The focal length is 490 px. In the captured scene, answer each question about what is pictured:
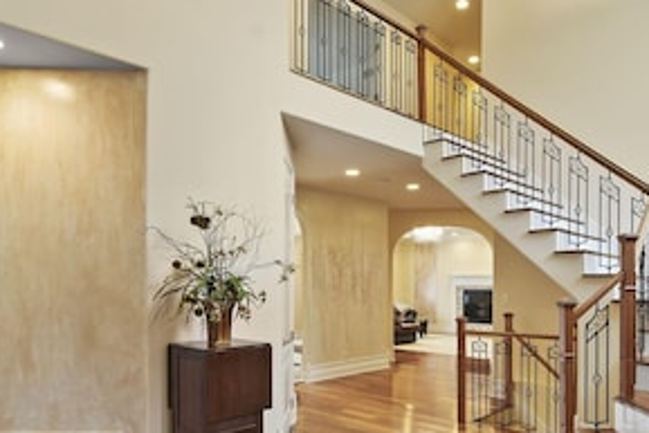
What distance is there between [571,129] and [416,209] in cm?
344

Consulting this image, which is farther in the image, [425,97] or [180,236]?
[425,97]

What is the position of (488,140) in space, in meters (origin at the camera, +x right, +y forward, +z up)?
(2.28, 6.74, 0.99)

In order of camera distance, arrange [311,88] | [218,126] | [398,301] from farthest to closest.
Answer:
[398,301] → [311,88] → [218,126]

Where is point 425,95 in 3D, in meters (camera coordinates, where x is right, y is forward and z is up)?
(1.19, 5.75, 1.32)

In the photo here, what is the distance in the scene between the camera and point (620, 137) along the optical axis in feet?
17.9

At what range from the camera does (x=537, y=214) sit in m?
4.89

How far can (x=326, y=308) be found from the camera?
732cm

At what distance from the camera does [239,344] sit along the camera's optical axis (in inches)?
124

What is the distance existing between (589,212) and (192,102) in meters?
4.48

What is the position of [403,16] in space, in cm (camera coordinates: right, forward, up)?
(139, 869, 325)

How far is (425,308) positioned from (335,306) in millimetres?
7358

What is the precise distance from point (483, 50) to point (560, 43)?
1039 millimetres

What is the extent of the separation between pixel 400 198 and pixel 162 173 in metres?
5.21

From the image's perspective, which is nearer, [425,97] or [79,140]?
[79,140]

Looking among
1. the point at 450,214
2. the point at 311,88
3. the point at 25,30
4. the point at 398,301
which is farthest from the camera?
the point at 398,301

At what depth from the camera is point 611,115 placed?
556cm

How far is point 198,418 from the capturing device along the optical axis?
2869 millimetres

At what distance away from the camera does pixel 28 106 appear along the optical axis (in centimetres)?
343

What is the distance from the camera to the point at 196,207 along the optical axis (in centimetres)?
352

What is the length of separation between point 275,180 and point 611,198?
3.76m

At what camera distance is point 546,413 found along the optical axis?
17.6 feet

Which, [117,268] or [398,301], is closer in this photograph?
[117,268]
